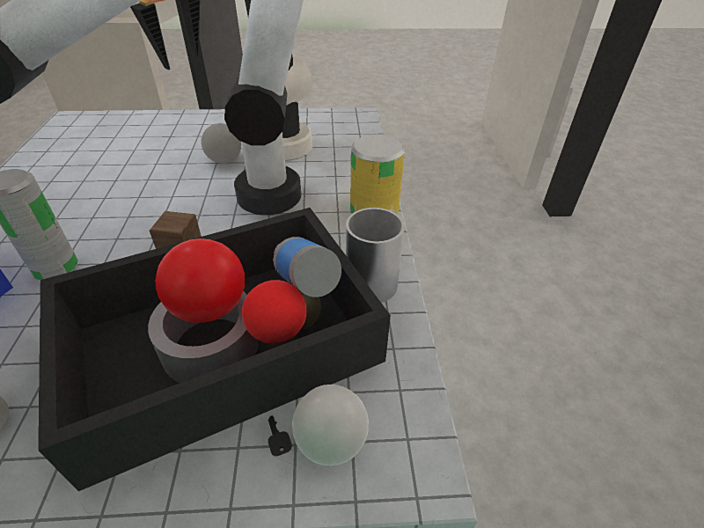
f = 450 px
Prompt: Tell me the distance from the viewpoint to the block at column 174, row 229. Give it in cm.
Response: 57.7 cm

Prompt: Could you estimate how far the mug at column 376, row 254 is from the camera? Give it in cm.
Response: 49.2 cm

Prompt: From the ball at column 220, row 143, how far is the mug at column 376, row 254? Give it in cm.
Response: 39.7 cm

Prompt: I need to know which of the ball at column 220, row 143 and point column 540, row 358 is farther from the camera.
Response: point column 540, row 358

